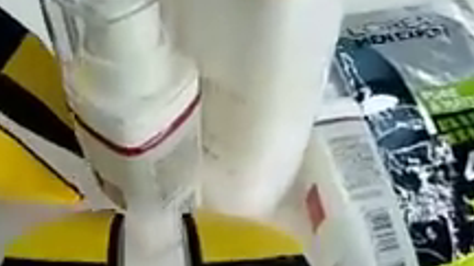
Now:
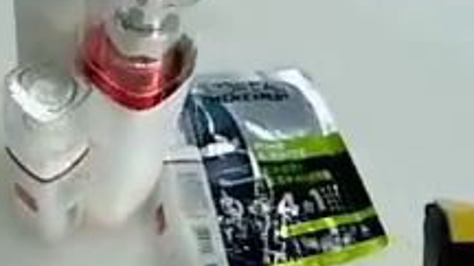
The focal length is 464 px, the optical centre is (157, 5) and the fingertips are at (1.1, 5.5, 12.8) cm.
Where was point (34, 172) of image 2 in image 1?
[114, 140]
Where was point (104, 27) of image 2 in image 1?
out of view
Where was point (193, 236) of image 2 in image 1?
[366, 227]
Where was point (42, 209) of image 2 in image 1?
[134, 206]
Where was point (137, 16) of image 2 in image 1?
out of view
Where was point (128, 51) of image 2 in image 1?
out of view
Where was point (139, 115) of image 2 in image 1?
[276, 1]
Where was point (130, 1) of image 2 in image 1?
out of view
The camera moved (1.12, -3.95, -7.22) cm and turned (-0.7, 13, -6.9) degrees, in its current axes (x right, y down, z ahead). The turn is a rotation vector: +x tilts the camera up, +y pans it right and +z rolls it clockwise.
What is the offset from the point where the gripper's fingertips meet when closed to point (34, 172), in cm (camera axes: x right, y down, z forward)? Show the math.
In image 1: (114, 140)
Lens distortion: too large to triangulate
Depth: about 17.1 cm
Right of the camera: about -4.9 cm
Down from the camera: about 6.6 cm
From the fingertips = (right, down, depth) - fingertips = (-4.9, 6.6, 17.1) - (1.1, 5.5, 12.8) = (-6.0, 1.1, 4.3) cm
Would the fingertips close on that exact spot? no
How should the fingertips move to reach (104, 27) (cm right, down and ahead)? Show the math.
In image 1: out of view, so can't triangulate
Depth: about 16.7 cm
Right of the camera = (x - centre x) * depth / focal length = (104 - 157) * 16.7 / 464 = -1.9 cm
Down from the camera = (y - centre y) * depth / focal length = (27 - 5) * 16.7 / 464 = 0.8 cm
From the fingertips = (right, down, depth) - fingertips = (-1.9, 0.8, 16.7) - (1.1, 5.5, 12.8) = (-3.0, -4.7, 3.9) cm
Would the fingertips close on that exact spot? no
